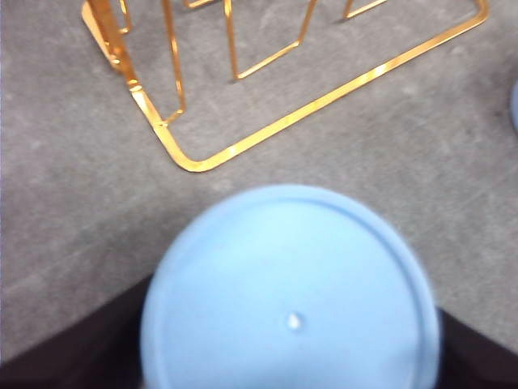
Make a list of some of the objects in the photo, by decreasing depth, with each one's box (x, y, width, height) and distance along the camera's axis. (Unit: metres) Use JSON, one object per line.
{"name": "gold wire rack", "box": [82, 0, 407, 172], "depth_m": 0.161}
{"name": "blue round object", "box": [141, 186, 298, 203], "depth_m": 0.078}

